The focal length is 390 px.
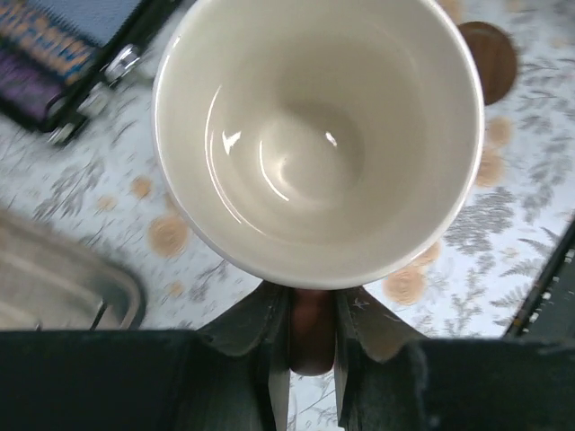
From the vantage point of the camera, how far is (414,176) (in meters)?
0.112

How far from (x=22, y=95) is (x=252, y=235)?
350 millimetres

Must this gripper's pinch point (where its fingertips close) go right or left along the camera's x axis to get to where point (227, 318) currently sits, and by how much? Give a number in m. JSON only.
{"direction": "left", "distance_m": 0.023}

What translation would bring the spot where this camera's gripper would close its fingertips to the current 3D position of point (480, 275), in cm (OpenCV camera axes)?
(18.6, 4.0, 22.8)

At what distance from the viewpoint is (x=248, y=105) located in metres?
0.125

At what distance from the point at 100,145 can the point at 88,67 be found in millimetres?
73

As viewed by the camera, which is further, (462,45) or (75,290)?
(75,290)

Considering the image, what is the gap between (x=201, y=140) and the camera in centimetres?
11.1

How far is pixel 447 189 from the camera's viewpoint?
0.325 ft

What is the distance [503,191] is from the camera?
383mm

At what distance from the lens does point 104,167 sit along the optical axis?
39.5 centimetres

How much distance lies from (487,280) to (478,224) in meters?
0.057

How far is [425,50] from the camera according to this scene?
0.101m

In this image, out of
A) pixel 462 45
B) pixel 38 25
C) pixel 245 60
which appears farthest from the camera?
pixel 38 25

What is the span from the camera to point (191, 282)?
1.260 ft

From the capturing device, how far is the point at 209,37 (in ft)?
0.337

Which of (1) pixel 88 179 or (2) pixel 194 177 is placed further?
(1) pixel 88 179

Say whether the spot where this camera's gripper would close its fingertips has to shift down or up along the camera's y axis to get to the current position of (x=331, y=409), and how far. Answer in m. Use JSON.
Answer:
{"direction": "down", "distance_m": 0.168}

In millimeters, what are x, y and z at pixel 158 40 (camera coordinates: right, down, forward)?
(-129, -176, 401)

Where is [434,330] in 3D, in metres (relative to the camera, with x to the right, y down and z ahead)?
(0.147, 0.116, 0.374)

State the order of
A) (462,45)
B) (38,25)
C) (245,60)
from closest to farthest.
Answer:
(462,45), (245,60), (38,25)

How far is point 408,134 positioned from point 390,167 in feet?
0.039

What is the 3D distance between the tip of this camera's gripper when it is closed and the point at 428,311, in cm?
27.3

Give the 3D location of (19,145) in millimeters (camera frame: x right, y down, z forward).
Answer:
(-262, -69, 399)

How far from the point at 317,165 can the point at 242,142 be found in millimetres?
28

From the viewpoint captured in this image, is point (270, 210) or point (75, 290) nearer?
point (270, 210)
